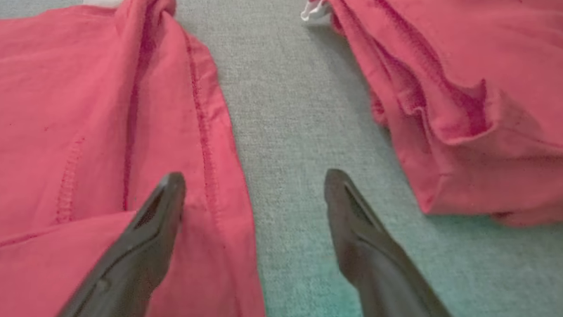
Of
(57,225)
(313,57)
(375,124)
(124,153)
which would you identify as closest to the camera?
(57,225)

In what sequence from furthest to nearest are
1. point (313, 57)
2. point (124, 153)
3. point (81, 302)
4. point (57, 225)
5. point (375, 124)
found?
point (313, 57) > point (375, 124) > point (124, 153) > point (57, 225) > point (81, 302)

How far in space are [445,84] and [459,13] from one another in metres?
0.048

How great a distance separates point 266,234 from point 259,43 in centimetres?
11.5

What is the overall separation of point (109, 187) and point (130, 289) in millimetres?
65

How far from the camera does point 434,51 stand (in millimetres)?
128

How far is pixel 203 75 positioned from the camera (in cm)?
16.8

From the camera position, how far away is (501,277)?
12.5 cm

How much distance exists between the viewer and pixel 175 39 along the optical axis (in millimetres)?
172

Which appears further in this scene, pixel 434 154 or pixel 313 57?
pixel 313 57

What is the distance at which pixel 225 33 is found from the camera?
19.7 cm

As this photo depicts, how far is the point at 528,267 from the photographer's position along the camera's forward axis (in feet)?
0.421

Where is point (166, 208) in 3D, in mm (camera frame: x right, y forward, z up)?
(-31, 90, -13)

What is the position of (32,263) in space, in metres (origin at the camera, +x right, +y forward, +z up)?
(-0.078, 0.101, -0.033)

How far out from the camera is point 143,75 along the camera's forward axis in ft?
0.527

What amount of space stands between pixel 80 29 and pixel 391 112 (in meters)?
0.166

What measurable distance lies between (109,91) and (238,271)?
94 millimetres

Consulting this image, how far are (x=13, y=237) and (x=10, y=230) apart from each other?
0.011m

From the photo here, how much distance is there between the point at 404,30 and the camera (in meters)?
0.143

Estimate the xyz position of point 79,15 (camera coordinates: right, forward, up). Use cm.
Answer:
(-11.5, 18.5, 8.2)

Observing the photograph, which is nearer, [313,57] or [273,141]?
[273,141]

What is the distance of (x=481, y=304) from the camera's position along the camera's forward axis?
11.9cm

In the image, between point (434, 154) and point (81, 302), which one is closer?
point (81, 302)
